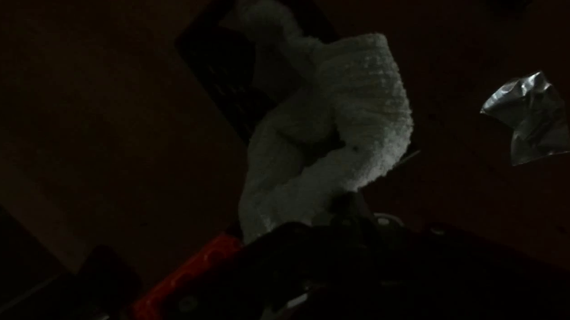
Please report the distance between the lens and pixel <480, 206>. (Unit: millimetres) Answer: The camera is 297 millimetres from pixel <480, 206>.
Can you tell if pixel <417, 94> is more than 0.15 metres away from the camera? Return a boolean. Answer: True
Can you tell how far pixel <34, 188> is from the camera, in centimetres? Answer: It's roughly 44.8 centimetres from the lens.
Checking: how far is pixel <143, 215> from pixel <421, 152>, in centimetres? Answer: Around 32.5 centimetres, point to point.
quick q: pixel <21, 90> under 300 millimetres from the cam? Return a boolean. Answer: False
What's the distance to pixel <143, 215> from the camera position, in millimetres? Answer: Depth: 407 millimetres.
